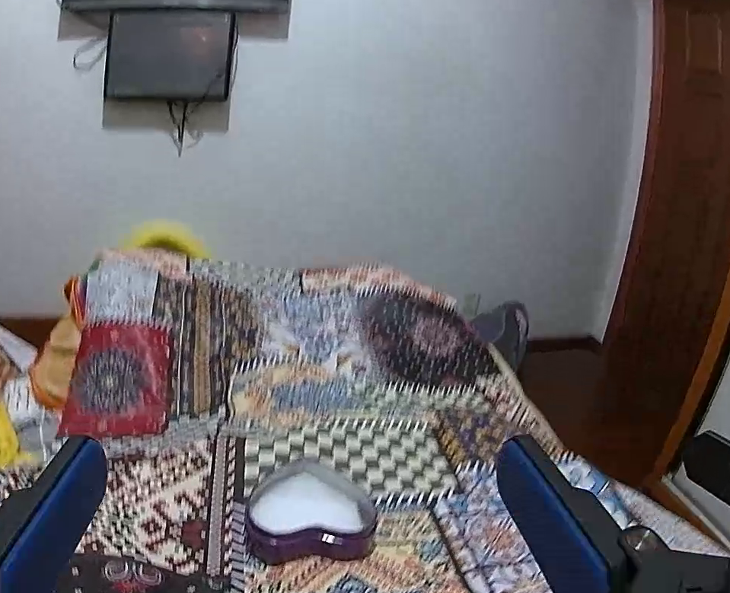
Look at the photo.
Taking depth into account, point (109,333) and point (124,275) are 12.0 centimetres apart.
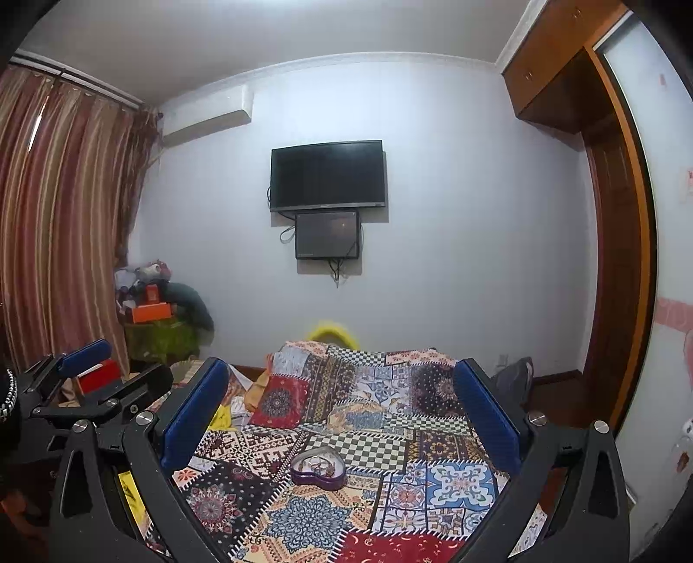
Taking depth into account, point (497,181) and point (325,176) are 115.2 centimetres apart.
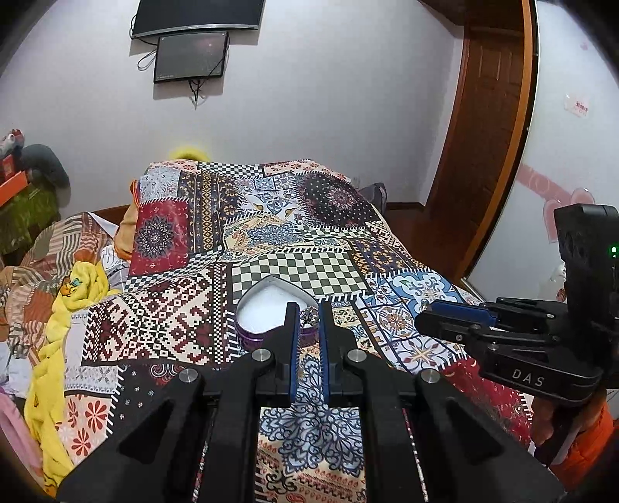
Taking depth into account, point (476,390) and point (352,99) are 168.2 centimetres apart.
